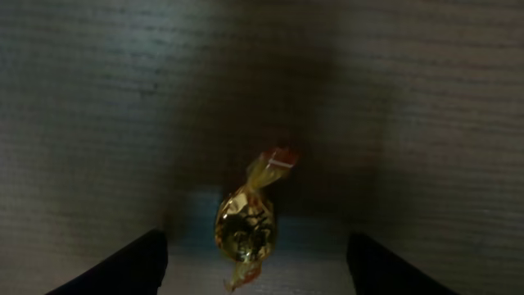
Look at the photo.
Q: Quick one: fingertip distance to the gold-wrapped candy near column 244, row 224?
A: 0.6 inches
